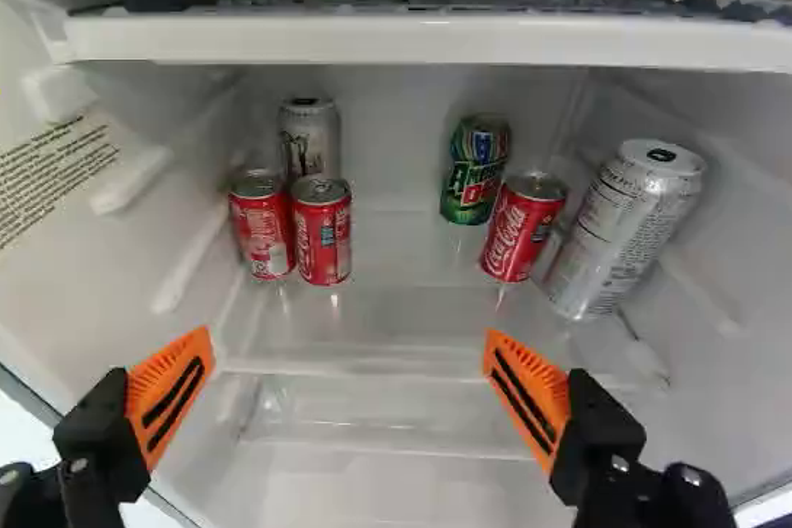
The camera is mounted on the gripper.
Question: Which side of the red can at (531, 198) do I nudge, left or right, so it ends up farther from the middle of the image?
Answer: Left.

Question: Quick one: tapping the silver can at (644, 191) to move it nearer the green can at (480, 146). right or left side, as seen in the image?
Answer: Right.

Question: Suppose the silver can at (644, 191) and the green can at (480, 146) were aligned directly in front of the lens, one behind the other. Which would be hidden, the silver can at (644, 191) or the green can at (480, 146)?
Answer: The green can.

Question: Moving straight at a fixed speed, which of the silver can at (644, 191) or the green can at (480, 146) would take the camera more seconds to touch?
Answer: The green can.

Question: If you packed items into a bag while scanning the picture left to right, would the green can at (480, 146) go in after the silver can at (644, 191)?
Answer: No.

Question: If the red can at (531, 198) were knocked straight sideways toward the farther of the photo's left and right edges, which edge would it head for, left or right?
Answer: Left.

